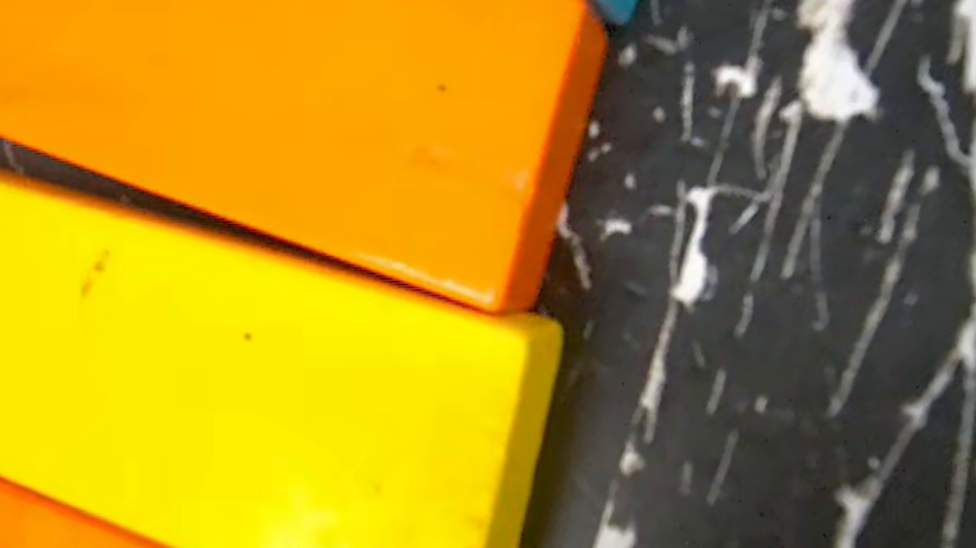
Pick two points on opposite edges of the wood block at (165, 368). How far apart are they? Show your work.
Actual size ~ 3.0 cm
Edge pixels: (123, 528), (203, 230)
Size in the image = sqrt((203 - 123)**2 + (528 - 230)**2) = 309 px
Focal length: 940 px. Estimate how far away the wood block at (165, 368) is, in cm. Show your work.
Distance = focal length * actual size / size in the image = 940 * 3.0 / 309 = 9.1 cm
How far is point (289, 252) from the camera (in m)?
0.096
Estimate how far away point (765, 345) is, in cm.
9.2
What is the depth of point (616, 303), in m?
0.097
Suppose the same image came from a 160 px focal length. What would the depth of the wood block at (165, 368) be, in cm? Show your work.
Distance = focal length * actual size / size in the image = 160 * 3.0 / 309 = 1.6 cm
